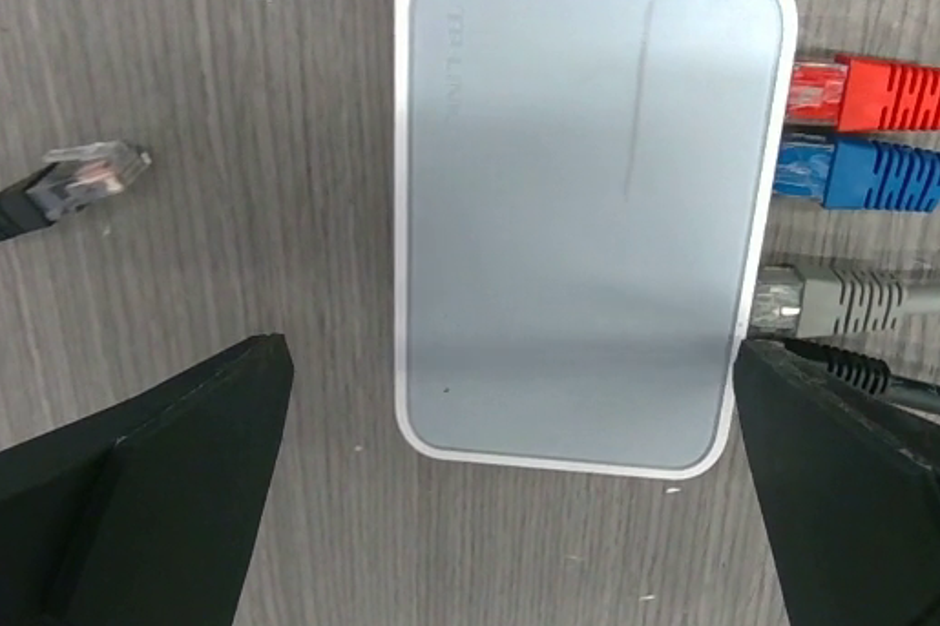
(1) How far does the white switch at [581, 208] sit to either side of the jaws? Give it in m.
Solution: Right: 0.014 m
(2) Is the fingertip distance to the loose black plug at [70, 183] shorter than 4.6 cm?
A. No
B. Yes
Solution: A
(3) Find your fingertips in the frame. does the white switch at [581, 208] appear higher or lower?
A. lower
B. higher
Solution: B
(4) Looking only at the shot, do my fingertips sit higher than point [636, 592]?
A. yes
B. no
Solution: A
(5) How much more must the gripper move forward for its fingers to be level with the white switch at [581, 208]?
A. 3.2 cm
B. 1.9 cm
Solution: B
